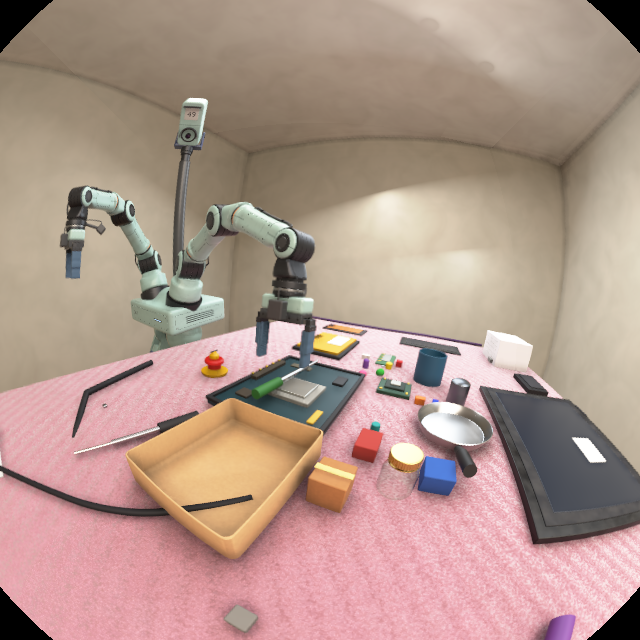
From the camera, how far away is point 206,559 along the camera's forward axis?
15.1 cm

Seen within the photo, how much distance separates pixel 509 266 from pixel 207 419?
2581mm

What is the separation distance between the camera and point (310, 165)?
8.260ft

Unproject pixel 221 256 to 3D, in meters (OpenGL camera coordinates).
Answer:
(-1.228, 0.792, -2.901)

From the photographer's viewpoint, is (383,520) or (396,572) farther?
(383,520)

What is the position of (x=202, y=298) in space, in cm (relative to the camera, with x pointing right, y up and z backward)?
(-51.6, 9.4, -101.8)

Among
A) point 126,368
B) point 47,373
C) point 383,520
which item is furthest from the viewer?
point 47,373

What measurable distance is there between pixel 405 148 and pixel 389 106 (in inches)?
23.00

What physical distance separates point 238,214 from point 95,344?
209.4cm

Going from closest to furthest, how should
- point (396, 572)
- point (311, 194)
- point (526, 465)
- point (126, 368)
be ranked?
point (396, 572), point (526, 465), point (126, 368), point (311, 194)

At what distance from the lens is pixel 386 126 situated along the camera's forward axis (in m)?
1.92

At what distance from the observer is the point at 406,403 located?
0.56 metres

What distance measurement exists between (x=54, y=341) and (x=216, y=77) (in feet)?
8.15

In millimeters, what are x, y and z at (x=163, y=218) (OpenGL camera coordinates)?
(-1549, 1005, -2011)

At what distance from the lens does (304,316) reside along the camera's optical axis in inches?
18.47

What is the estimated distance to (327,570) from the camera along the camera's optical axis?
0.534 ft

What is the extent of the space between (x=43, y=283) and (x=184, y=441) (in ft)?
6.78

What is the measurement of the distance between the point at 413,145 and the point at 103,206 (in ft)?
8.78

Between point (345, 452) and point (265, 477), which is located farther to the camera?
point (345, 452)

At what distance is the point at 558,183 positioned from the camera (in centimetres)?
146.2

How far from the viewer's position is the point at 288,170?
263.2cm

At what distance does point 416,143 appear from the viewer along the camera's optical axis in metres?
2.03

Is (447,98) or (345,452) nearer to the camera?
(345,452)
